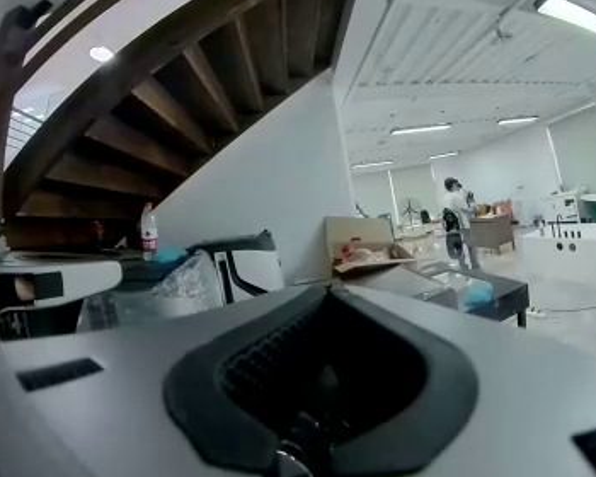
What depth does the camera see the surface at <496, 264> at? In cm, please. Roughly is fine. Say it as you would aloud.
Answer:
Three hundred seventy-nine centimetres
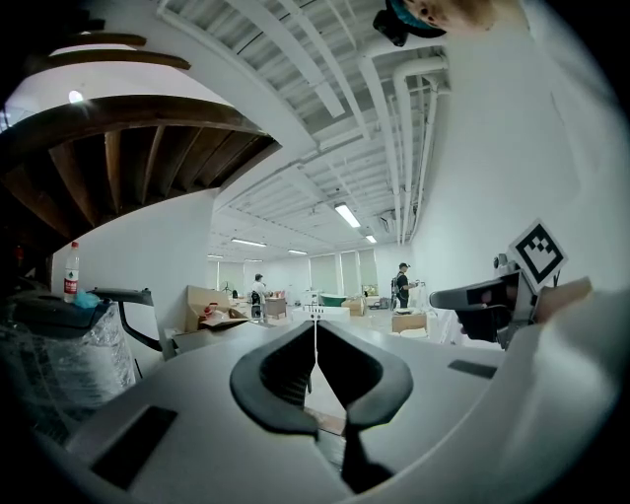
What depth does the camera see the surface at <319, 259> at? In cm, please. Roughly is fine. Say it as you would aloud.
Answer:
Six hundred fifteen centimetres
